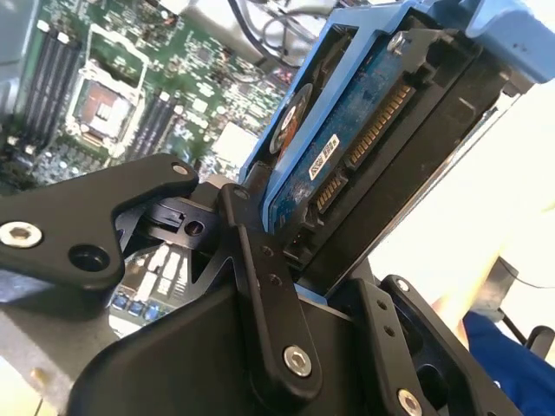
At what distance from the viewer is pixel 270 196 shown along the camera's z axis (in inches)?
5.19

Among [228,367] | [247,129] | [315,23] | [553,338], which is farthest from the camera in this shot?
[553,338]

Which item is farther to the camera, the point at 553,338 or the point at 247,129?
the point at 553,338

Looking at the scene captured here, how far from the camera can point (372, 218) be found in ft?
0.327

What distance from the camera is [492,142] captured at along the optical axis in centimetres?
47.3

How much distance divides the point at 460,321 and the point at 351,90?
776 millimetres

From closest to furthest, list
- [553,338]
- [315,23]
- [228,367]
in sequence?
[228,367] → [315,23] → [553,338]

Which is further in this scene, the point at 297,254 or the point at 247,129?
the point at 247,129

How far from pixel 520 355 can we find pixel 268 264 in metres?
1.124

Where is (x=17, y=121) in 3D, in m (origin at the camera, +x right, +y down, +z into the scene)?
(-0.325, -0.106, 0.428)

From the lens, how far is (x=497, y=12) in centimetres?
7.0

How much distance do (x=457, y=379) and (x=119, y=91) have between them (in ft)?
1.436

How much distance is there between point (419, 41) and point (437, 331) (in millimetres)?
82

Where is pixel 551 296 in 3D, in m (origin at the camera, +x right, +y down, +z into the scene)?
(0.856, 0.281, 1.053)

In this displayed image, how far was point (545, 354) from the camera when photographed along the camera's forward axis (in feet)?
3.559

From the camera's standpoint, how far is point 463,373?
0.089 metres

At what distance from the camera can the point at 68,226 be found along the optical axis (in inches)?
2.75

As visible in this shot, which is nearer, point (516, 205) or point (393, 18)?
point (393, 18)

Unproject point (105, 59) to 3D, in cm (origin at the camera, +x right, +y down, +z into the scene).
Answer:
(-19.7, -17.0, 39.3)

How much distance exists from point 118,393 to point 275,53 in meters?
0.404

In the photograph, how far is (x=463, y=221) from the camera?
1.780ft

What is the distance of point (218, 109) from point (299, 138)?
0.315 m

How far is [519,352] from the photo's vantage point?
0.920 metres
